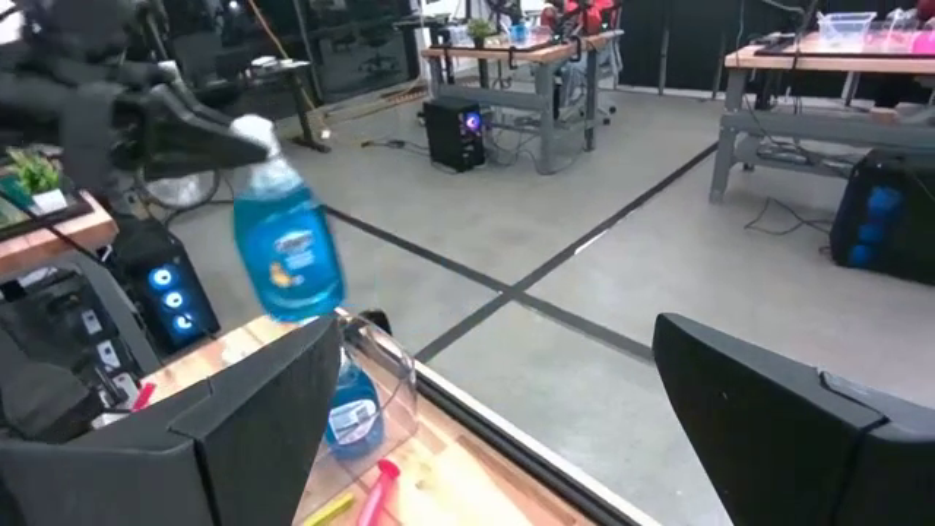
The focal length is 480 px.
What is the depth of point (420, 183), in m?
3.61
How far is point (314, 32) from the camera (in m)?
4.85
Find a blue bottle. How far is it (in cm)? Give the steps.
Location: (281, 224)
Endpoints: (234, 231), (319, 203)
Size in the image = sqrt((319 - 234)^2 + (231 - 203)^2) = 89 px
Physical size: about 6.5 cm
Distance from the camera = focal length * physical size / size in the image = 480 * 6.5 / 89 = 35.1 cm
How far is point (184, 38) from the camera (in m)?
3.85
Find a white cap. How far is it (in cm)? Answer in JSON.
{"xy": [252, 126], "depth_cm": 33.7}
